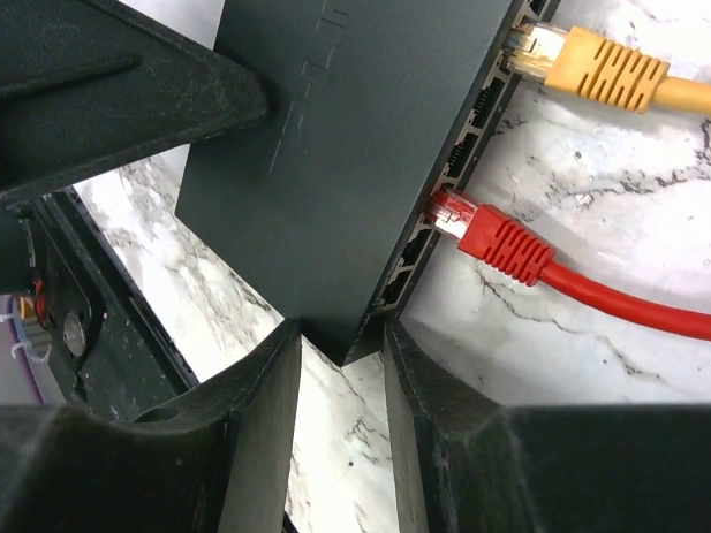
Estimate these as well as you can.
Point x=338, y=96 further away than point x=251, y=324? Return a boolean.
False
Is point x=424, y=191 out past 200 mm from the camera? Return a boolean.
False
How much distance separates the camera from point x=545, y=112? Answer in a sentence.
Point x=545, y=112 sits 119 mm from the camera.
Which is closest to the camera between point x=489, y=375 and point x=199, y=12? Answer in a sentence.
Measured from the camera, the closer of point x=489, y=375 and point x=199, y=12 is point x=489, y=375.
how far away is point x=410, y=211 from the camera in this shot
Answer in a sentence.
Point x=410, y=211 has a depth from the camera of 118 mm.
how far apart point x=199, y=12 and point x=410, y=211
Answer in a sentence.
The actual distance between point x=199, y=12 and point x=410, y=211 is close to 155 mm.
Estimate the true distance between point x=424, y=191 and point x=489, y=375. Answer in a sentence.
From point x=424, y=191 to point x=489, y=375 it is 61 mm.
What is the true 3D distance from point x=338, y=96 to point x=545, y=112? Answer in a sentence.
Point x=338, y=96 and point x=545, y=112 are 57 mm apart.
